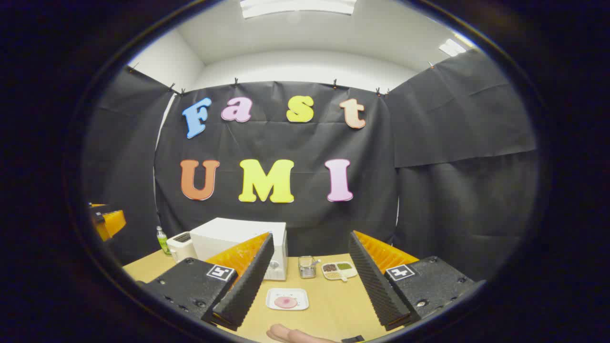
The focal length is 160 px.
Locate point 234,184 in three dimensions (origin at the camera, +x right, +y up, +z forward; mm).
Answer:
(-455, -67, 892)

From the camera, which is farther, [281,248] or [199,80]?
[199,80]

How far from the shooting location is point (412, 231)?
745 mm

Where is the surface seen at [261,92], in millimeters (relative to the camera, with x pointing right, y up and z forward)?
(-337, 699, 949)

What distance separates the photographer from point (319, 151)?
959 millimetres

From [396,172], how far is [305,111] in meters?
0.81

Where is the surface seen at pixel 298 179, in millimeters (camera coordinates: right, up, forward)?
(-49, -31, 934)

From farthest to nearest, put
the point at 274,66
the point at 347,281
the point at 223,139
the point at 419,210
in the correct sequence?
the point at 274,66
the point at 223,139
the point at 419,210
the point at 347,281

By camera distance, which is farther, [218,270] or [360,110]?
[360,110]

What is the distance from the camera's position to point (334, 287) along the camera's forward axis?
1.501 ft

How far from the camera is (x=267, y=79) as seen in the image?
103.0 centimetres

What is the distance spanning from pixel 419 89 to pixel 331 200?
1.09 m

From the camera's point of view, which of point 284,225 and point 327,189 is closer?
point 284,225

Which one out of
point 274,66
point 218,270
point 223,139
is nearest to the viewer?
point 218,270

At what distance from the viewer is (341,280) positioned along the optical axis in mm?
496

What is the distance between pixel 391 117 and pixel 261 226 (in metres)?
1.25

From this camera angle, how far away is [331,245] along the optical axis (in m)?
0.89

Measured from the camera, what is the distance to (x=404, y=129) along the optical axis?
0.88 meters

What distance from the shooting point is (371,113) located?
3.351ft

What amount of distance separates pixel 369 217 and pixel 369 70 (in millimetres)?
1819

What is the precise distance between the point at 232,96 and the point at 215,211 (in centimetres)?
94.5

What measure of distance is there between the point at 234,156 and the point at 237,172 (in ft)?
0.39

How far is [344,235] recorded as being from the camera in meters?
0.90
